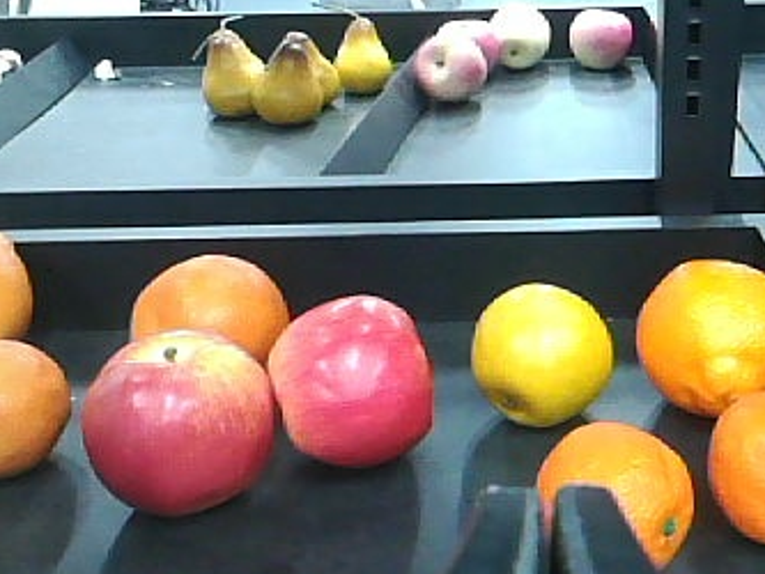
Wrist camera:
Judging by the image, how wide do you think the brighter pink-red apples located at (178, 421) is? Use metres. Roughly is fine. 0.09 metres.
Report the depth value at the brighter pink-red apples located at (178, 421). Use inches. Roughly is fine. 22 inches.
